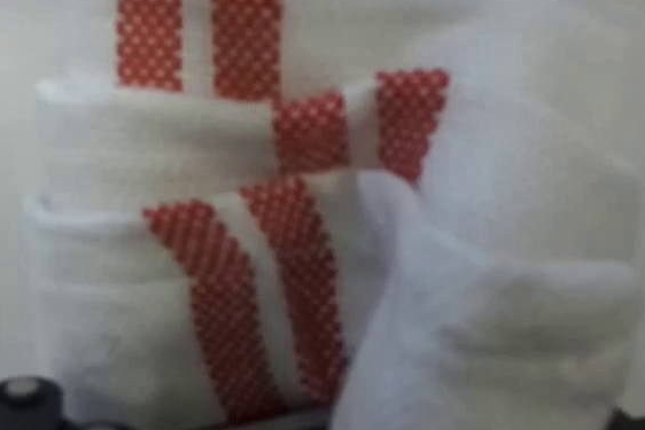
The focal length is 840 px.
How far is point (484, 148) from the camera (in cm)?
11.3
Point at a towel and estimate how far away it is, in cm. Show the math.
Location: (335, 203)
Edge pixels: (32, 259), (636, 276)
Size in the image = √((636 − 32)² + (276 − 259)²) = 604 px
Actual size ≈ 8.7 cm
Distance = focal length × actual size ÷ size in the image = 840 × 8.7 ÷ 604 = 12.1 cm
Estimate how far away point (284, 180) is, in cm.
12.9
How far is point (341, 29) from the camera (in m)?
0.126
